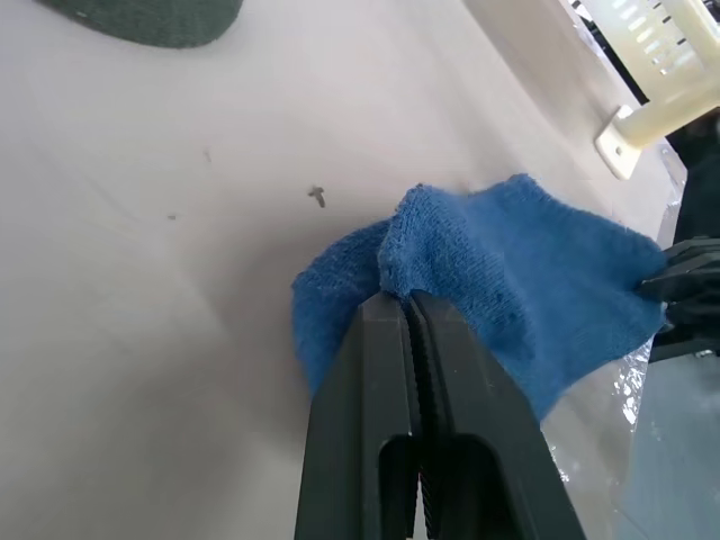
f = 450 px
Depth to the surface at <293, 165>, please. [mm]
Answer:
153
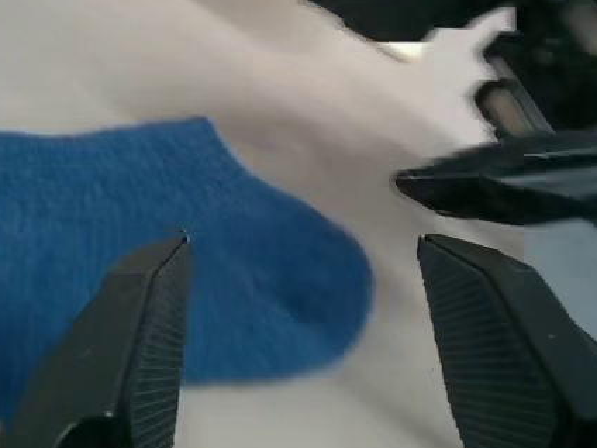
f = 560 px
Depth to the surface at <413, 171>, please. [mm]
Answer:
136
